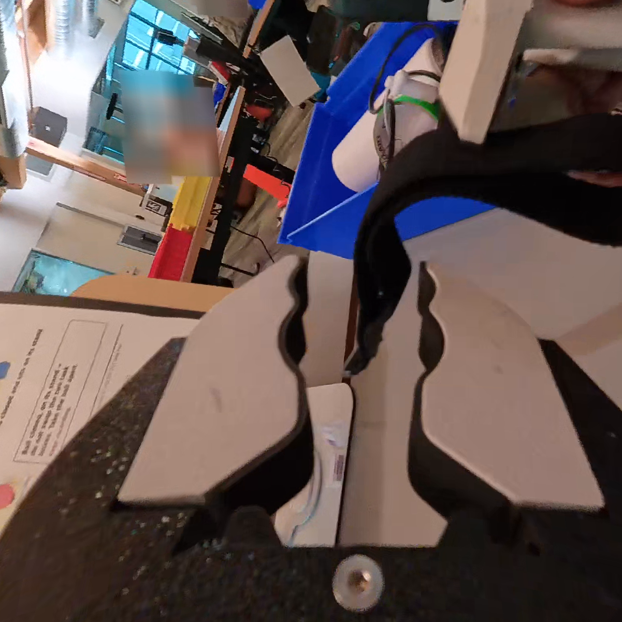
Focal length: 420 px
Question: I need to know if the spot at pixel (566, 41) is closer than 5 cm to the camera.
Answer: No

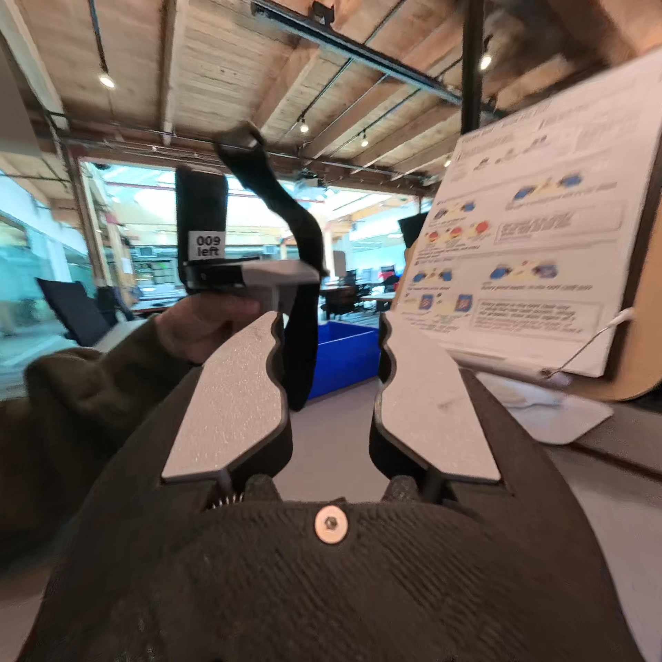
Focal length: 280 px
Question: I need to know if the spot at pixel (643, 598) is closer than 10 cm to the camera.
Answer: No

